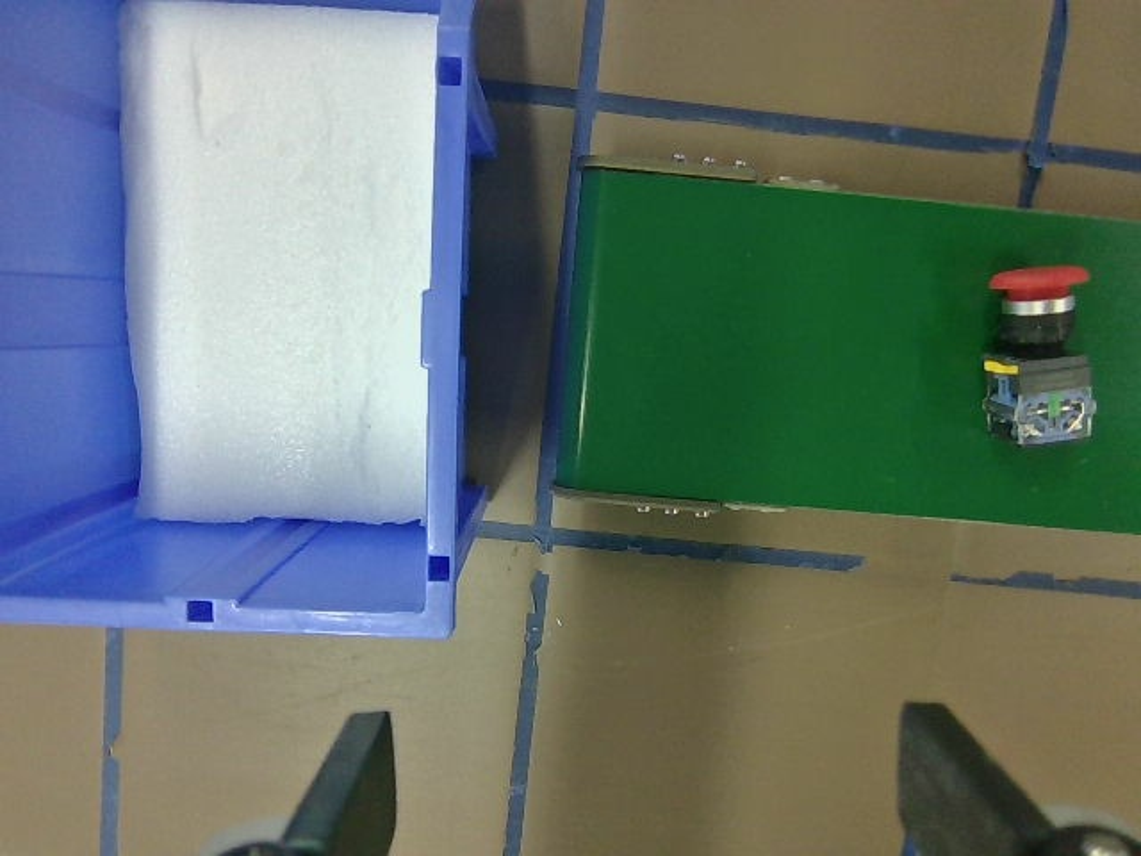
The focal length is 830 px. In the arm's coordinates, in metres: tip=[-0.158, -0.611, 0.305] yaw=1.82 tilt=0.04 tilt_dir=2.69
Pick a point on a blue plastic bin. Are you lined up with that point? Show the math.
Blue plastic bin: at (81, 560)
Spot straight below the gripper: (588, 487)
Error right in the image ≈ -0.233 m
Error up in the image ≈ -0.014 m
Image right, in the arm's axes = (cos(yaw), sin(yaw)) = (cos(1.82), sin(1.82)) = (-0.247, 0.969)
Image up, in the arm's axes = (-sin(yaw), cos(yaw)) = (-0.969, -0.247)
Move = error right * image right + error up * image up = -0.233 * (-0.247, 0.969) + (-0.014) * (-0.969, -0.247) = (0.071, -0.222) m
Target = tip + move = (-0.158, -0.611) + (0.071, -0.222) = (-0.087, -0.833) m
Length of the move = sqrt(0.071^2 + (-0.222)^2) = 0.233 m
Lined up (within 0.02 m)? 0.233 >= 0.02, so no
